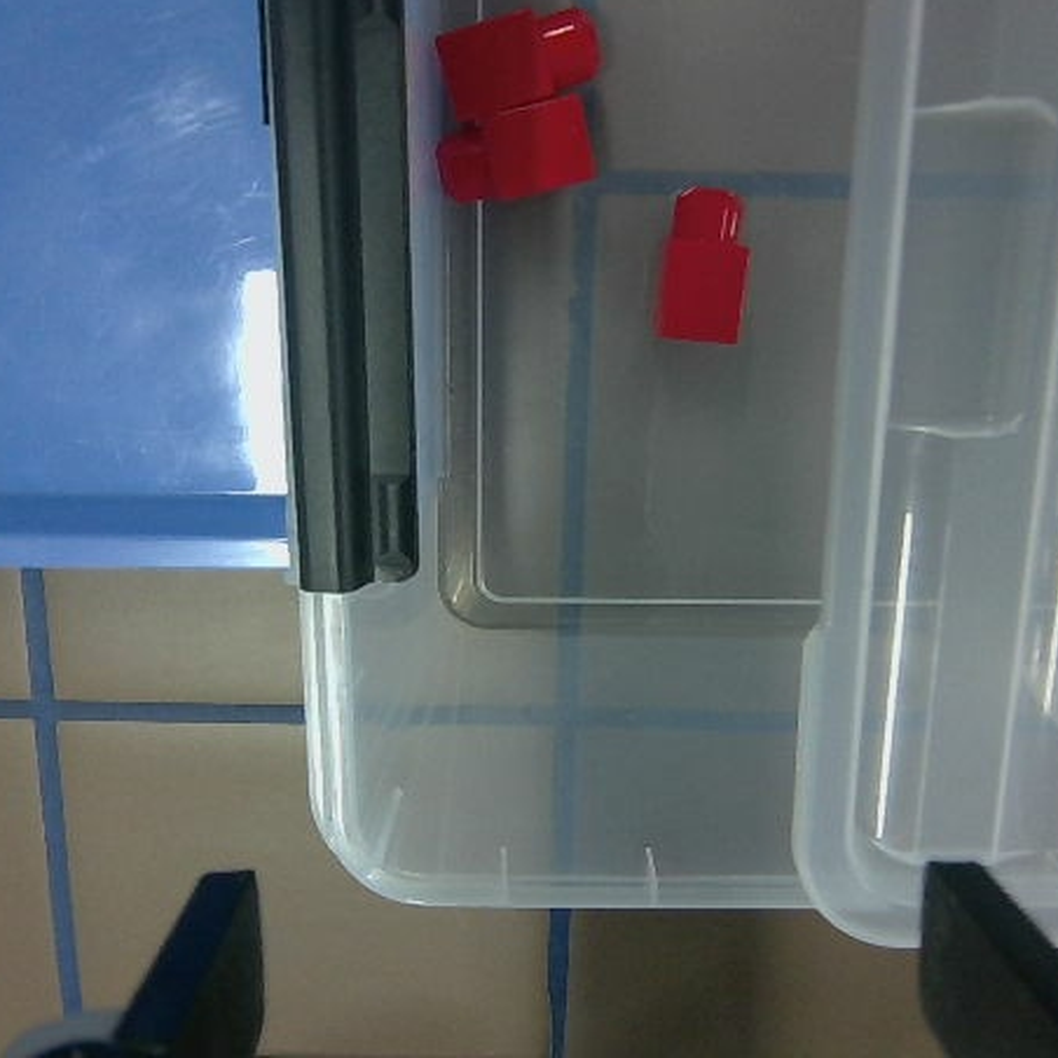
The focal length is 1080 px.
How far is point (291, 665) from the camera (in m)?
0.493
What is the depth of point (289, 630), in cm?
48.8
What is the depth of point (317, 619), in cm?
29.6
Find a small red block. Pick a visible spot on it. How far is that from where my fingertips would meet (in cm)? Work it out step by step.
Where the fingertips would meet: pixel (583, 888), depth ≈ 16.0 cm
Small red block: pixel (705, 275), depth ≈ 41.2 cm
Ahead = object depth - fingertip depth = 41.2 - 16.0 = 25.2 cm
Right of the fingertips ≈ 6.5 cm
Down from the fingertips ≈ -14.2 cm
Distance = sqrt(ahead^2 + right^2 + down^2) = sqrt(25.2^2 + 6.5^2 + (-14.2)^2) = 29.6 cm
